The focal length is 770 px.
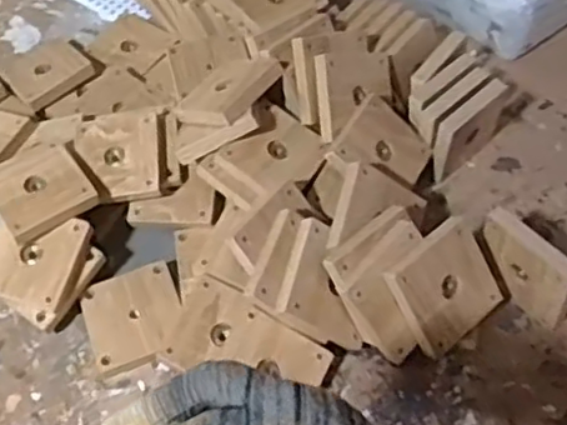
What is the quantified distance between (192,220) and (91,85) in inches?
8.34

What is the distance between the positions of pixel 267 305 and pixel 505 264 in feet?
0.70

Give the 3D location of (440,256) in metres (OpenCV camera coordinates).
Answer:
(0.127, 0.034, 0.645)

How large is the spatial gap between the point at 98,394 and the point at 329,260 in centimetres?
22.5

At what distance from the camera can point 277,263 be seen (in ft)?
2.11

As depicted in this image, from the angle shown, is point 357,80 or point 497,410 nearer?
point 497,410

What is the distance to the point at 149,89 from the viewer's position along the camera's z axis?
2.645 feet

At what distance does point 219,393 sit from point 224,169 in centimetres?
38.6

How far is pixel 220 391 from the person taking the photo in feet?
1.11

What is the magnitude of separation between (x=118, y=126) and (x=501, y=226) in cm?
36.3

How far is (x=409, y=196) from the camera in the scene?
2.323 ft

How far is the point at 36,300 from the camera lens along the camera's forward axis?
2.169ft

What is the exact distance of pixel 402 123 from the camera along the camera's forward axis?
2.439 feet

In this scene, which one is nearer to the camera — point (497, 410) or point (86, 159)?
point (497, 410)

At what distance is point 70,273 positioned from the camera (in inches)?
26.71

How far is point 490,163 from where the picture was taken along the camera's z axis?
0.80 m

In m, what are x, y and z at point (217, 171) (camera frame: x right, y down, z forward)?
(-0.061, -0.038, 0.710)

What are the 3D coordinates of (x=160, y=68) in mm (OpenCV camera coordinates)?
(-138, -162, 842)

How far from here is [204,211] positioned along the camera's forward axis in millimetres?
728

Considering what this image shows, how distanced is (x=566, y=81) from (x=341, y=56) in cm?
29.6
